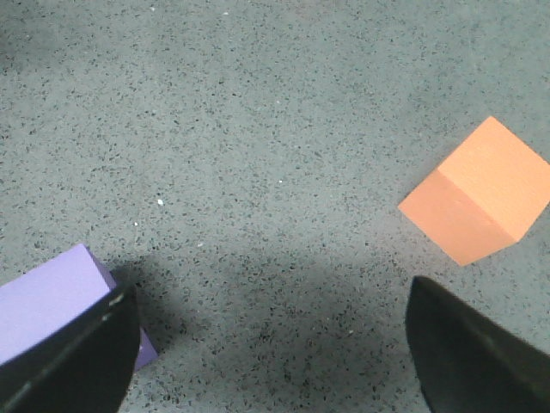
- If the image is revealed gradually from the bottom up, which of the purple cube at [44, 315] or the orange cube at [478, 193] appears last? Format: JSON
- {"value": "the orange cube"}
- Put a dot at the midpoint of the purple cube at [44, 315] and the orange cube at [478, 193]: is the purple cube at [44, 315] to the dot's right or left? Format: JSON
- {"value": "left"}
- Suppose the orange cube at [478, 193] is to be moved into the purple cube at [44, 315]'s column of the photo. Is the needed shift toward the left? Format: JSON
- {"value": "yes"}
